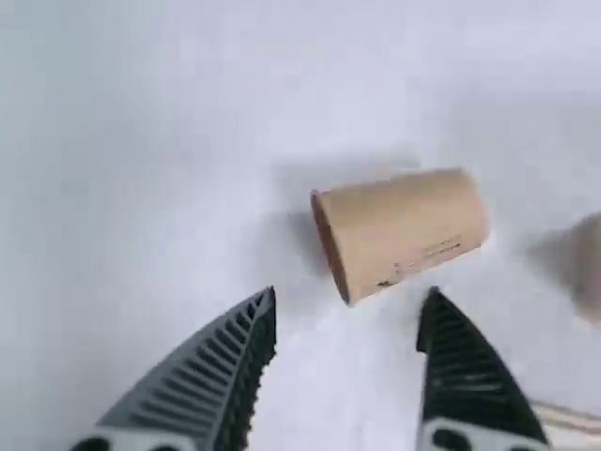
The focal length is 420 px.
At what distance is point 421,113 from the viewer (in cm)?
30.8

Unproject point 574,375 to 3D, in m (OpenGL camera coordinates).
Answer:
(0.175, -0.093, -0.270)

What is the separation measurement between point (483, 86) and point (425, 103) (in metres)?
0.041

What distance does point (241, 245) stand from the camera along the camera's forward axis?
1.016ft

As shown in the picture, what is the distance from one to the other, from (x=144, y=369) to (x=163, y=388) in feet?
0.802

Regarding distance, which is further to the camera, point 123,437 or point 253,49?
point 253,49

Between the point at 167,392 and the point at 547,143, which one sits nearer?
the point at 167,392

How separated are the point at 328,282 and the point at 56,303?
0.209 metres

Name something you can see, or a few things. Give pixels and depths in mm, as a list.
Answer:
- tipped paper cup (399, 230): 232 mm

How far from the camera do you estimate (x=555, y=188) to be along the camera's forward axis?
0.940 ft

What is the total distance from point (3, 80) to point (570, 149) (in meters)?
0.451

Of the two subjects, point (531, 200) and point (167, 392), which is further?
point (531, 200)

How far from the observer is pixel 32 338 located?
0.325m

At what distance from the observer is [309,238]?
0.998 ft

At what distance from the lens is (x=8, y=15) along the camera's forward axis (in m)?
0.377

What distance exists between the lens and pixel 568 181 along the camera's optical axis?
28.6 cm

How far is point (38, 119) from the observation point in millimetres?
352

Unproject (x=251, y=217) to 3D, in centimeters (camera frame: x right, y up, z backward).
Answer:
(-3.5, 0.8, -31.2)
